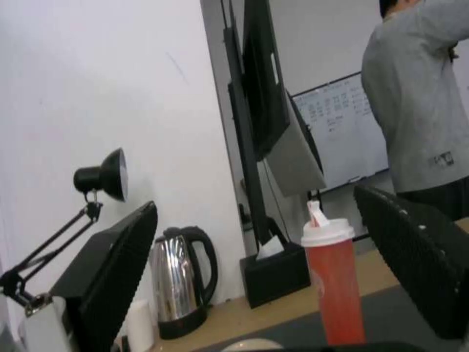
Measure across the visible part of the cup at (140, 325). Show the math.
Physical size ≈ 6.6 cm
Edges: (127, 327), (152, 324)
Size in pixels = √((152 - 127)² + (327 - 324)²) = 25 px
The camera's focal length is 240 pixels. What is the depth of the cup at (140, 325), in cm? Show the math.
Depth = focal length × physical size / size in pixels = 240 × 6.6 / 25 = 63.4 cm
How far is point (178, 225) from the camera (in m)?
0.85
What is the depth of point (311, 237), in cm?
39.2
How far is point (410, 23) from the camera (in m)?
1.08
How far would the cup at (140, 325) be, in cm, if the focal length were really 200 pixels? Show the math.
Depth = focal length × physical size / size in pixels = 200 × 6.6 / 25 = 52.8 cm
